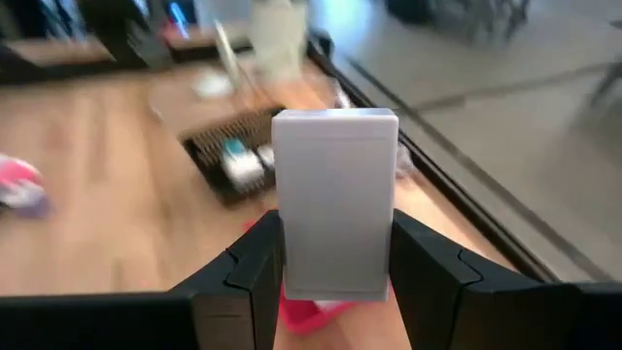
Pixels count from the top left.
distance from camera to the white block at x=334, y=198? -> 95 mm
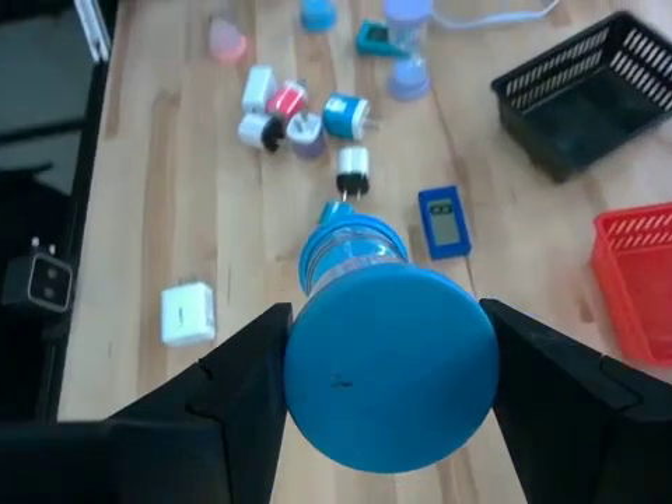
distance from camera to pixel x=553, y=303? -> 363 mm
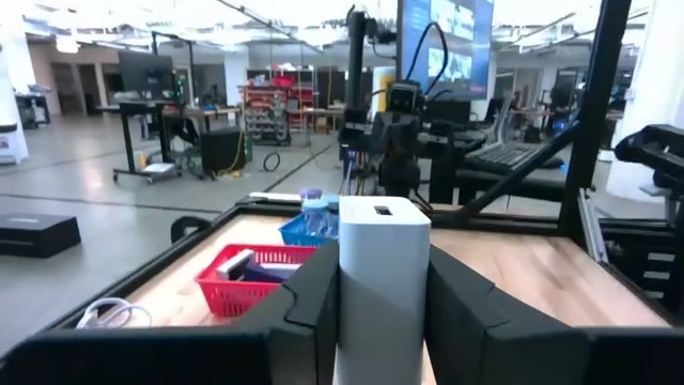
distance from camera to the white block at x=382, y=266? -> 84 mm
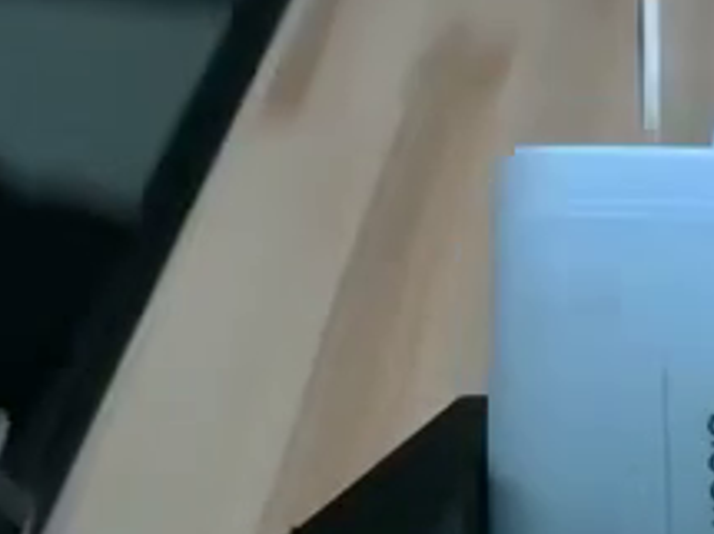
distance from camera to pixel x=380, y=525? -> 78 mm
